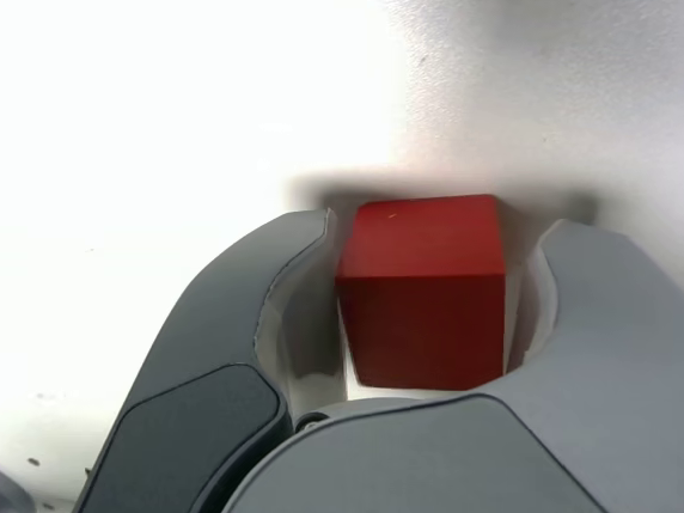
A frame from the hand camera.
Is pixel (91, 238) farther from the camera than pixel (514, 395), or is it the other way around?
pixel (91, 238)
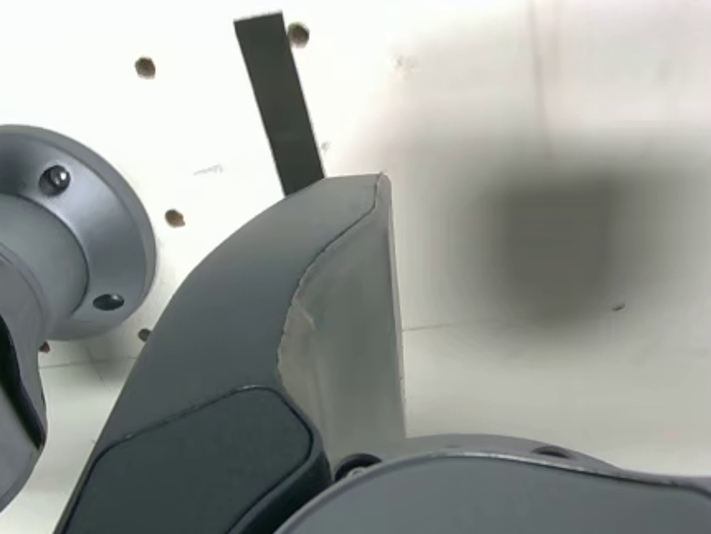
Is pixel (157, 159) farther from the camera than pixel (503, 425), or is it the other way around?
pixel (503, 425)
